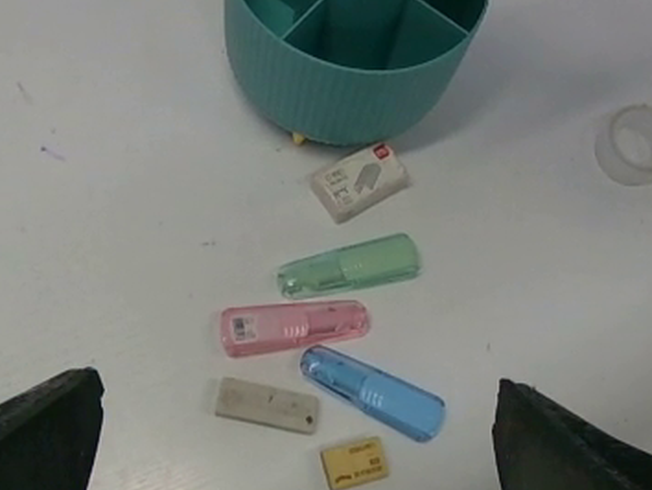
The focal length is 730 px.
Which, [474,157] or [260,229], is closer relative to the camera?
[260,229]

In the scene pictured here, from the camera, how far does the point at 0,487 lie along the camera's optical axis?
10.1cm

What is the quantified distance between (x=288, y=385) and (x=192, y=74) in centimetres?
21.2

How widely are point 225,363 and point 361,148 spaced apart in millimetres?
165

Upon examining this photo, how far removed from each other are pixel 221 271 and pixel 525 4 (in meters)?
0.303

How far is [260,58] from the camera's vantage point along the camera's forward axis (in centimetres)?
39.7

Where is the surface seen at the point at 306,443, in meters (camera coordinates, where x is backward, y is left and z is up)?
(-0.391, 0.011, -0.109)

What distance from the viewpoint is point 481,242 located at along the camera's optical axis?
45.7 centimetres

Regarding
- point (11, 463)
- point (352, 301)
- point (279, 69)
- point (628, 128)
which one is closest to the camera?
point (11, 463)

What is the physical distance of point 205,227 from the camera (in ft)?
1.425

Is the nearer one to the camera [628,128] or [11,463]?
[11,463]

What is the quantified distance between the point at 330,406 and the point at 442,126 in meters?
0.203

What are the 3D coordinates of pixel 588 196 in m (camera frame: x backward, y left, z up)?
(-0.483, -0.173, 0.032)

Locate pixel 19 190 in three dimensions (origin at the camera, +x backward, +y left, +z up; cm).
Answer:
(-42.6, 18.0, 3.2)

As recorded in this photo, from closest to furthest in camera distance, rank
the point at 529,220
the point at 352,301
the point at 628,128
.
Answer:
the point at 352,301, the point at 529,220, the point at 628,128

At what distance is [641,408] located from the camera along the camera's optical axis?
1.407ft

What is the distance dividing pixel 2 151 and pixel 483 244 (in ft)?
0.976

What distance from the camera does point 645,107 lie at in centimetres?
49.7

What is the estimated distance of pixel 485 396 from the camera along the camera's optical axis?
41.7 centimetres

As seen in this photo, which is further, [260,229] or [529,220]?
[529,220]

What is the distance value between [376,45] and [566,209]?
0.163 meters

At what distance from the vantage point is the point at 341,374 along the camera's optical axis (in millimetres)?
399

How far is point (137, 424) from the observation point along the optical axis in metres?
0.382
